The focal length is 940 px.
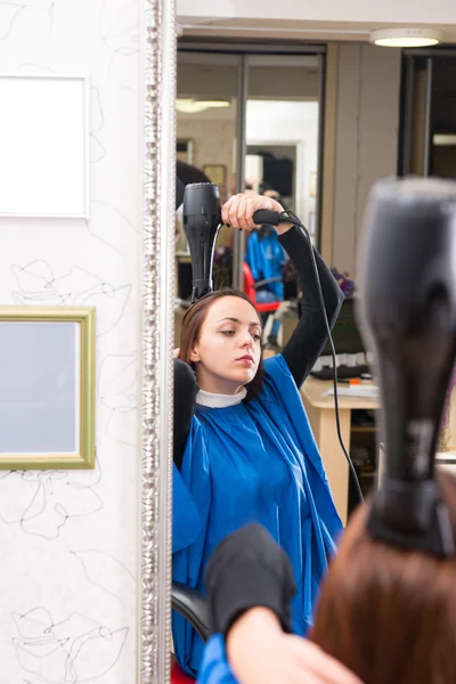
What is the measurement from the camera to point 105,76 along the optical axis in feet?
4.37

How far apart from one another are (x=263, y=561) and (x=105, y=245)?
818 mm

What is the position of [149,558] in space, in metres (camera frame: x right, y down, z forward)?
(-0.12, 0.32, 1.40)

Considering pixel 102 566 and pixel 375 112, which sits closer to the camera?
pixel 102 566

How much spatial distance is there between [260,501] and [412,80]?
2.85 ft

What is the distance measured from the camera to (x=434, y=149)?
155 cm

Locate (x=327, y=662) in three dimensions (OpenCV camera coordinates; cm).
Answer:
(6, 19, 54)

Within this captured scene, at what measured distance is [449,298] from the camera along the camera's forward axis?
456 mm

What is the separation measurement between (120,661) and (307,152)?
2.88 ft

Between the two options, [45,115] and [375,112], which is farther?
[375,112]

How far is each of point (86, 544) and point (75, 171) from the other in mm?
553

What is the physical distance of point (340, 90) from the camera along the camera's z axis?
5.06ft

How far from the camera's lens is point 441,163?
4.94ft

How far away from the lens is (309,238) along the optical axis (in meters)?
1.45

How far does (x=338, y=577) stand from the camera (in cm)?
53

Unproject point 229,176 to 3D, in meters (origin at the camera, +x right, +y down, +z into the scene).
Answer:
(0.00, -0.25, 1.43)

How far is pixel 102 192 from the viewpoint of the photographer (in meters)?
1.35

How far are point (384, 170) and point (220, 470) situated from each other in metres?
0.54

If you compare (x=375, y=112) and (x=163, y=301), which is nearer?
(x=163, y=301)

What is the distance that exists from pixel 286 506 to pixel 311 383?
0.78ft

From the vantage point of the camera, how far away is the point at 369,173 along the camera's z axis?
5.78 ft
